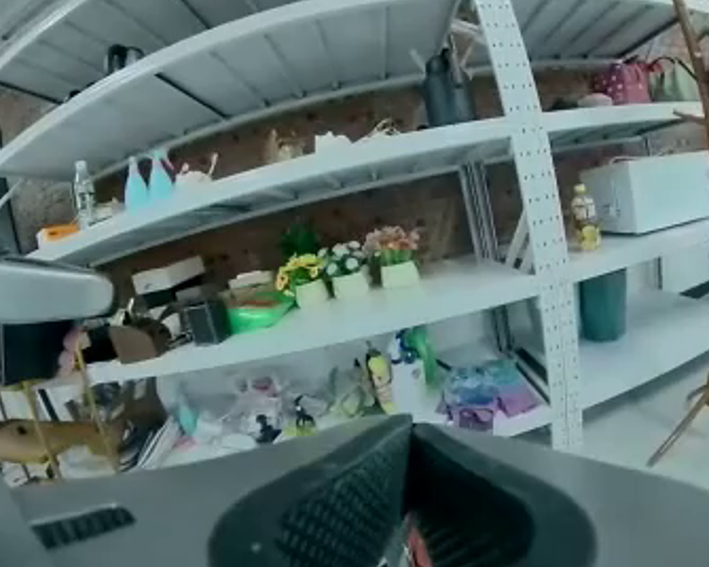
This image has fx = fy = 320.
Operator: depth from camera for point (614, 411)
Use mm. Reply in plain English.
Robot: Its depth is about 882 millimetres.
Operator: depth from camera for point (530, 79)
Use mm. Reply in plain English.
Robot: Its depth is about 656 millimetres.
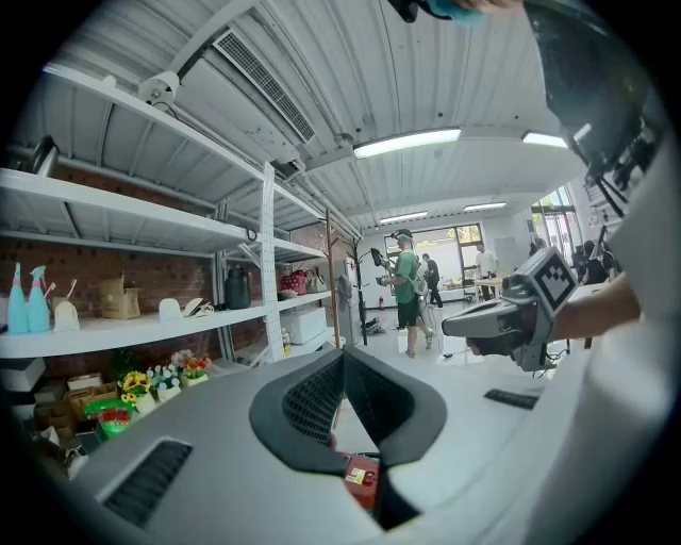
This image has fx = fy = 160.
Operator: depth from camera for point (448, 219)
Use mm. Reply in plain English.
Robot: Its depth is about 4899 millimetres.
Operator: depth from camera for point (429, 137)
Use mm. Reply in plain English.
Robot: Its depth is about 1256 millimetres.
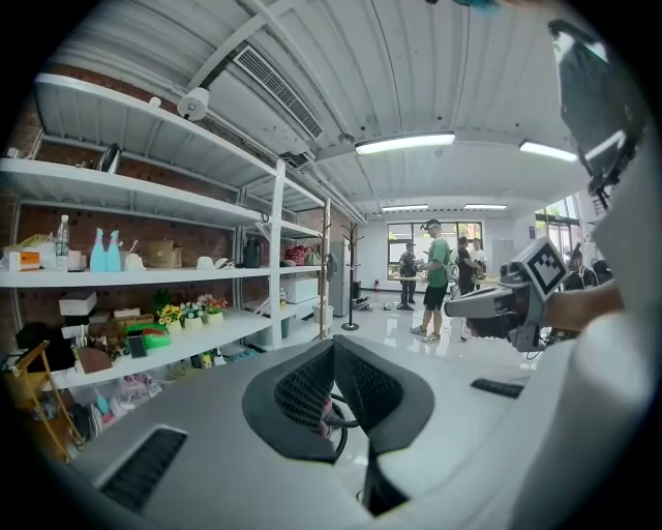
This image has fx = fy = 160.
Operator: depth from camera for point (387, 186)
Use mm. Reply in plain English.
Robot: Its depth is about 3372 millimetres.
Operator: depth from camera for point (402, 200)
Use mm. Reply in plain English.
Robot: Its depth is about 4226 millimetres.
